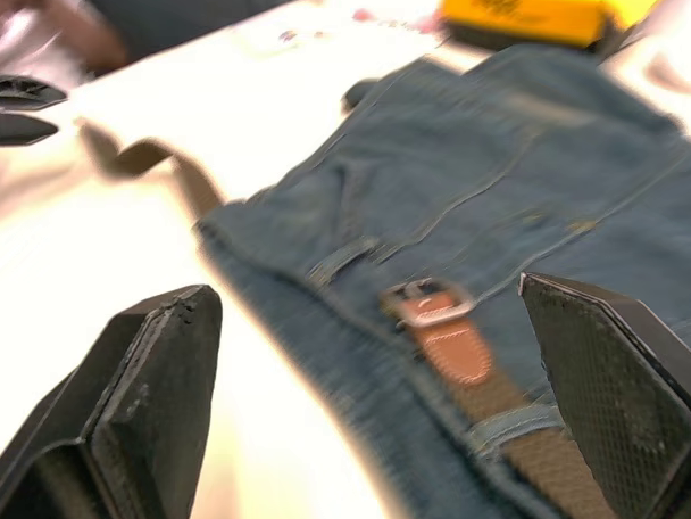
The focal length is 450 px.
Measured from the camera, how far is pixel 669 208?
1.025 feet

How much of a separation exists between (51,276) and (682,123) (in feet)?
1.75

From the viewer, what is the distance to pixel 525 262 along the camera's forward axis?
28.4 cm

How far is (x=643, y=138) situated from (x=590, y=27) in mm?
147

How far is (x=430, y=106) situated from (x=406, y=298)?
0.26 metres

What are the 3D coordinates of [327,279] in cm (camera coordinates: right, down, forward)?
(-1.1, 1.2, 28.4)

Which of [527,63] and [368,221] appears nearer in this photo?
[368,221]

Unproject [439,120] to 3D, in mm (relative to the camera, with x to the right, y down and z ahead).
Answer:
(89, -134, 429)

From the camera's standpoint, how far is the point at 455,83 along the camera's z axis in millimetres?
461

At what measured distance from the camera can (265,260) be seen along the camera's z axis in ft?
1.01

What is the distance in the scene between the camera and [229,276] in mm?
304

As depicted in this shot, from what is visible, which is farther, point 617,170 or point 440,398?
point 617,170

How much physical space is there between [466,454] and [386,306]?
93mm

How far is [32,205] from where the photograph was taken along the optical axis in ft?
1.32

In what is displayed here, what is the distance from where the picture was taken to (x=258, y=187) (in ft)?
1.26

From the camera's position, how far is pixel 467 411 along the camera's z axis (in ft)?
0.67

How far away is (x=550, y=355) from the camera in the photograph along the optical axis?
91 mm

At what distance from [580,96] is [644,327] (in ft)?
1.44

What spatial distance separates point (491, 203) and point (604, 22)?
0.26 m

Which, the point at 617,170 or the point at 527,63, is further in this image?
the point at 527,63

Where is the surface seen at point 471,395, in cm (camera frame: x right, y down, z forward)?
(5.8, 6.3, 20.9)

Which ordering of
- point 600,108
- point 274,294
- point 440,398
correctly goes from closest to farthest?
1. point 440,398
2. point 274,294
3. point 600,108

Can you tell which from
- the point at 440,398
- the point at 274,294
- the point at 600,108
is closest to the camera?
the point at 440,398
